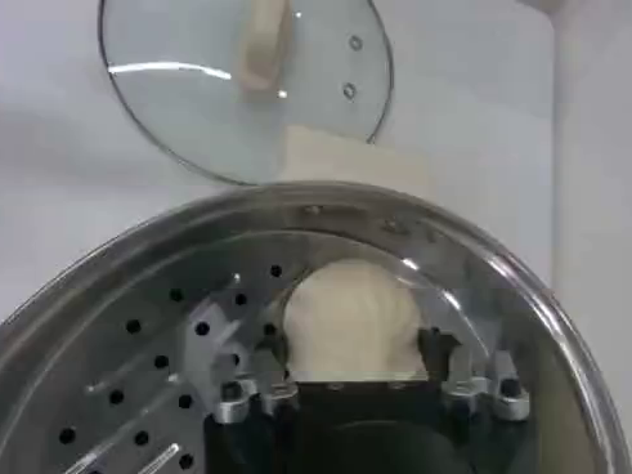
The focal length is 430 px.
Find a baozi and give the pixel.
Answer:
[349,322]

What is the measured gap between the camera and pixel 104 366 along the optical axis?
0.684 feet

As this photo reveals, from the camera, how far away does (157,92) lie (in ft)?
1.298

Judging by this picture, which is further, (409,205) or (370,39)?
(370,39)

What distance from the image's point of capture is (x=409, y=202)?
0.195m

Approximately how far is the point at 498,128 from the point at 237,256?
394mm

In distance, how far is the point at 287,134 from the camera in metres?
0.208

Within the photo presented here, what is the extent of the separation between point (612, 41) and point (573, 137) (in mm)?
120

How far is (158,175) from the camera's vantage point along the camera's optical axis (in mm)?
387

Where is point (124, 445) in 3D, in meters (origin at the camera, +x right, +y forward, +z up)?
(-0.091, 0.204, -0.099)

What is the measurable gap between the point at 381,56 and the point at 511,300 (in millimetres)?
338

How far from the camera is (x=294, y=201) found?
179 millimetres

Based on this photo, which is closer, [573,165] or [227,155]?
[227,155]

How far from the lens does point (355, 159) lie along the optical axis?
0.213 meters

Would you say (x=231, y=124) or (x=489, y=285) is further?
(x=231, y=124)

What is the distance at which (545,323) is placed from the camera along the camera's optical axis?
20.8 cm

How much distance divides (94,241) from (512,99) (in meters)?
0.481

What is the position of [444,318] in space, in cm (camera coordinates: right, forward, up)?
(7.4, 24.0, -4.7)
